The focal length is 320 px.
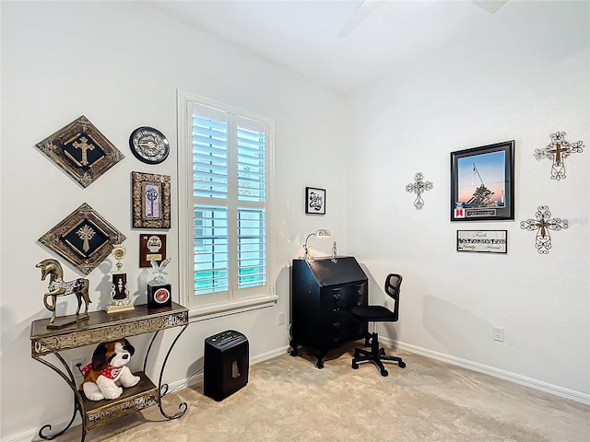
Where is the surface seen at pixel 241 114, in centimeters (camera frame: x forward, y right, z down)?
(312, -53, -104)

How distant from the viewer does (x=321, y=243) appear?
3898 mm

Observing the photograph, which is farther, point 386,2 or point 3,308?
point 386,2

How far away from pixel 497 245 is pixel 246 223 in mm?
2346

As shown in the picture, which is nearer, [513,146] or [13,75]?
[13,75]

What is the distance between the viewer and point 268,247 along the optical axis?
3332mm

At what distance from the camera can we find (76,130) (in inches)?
86.9

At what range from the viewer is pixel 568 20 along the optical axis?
2.54 meters

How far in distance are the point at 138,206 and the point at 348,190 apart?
2.59 m

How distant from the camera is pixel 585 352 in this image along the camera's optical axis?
246cm

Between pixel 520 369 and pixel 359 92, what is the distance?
11.2ft

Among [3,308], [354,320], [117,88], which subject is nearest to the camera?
[3,308]

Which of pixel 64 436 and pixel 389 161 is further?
pixel 389 161

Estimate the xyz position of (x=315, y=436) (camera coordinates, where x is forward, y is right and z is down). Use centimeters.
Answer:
(207, 13, 140)

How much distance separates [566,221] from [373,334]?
1892 mm

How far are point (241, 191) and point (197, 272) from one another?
87 cm

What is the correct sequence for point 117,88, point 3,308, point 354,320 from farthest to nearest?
point 354,320 > point 117,88 > point 3,308

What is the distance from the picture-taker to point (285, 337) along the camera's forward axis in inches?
137

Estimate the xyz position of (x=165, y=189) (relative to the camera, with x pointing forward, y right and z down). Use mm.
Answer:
(2617, -1064, -261)

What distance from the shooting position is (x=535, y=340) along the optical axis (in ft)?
8.84

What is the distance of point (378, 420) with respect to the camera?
88.0 inches

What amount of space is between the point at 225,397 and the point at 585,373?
9.18 ft

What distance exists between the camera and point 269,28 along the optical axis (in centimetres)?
283
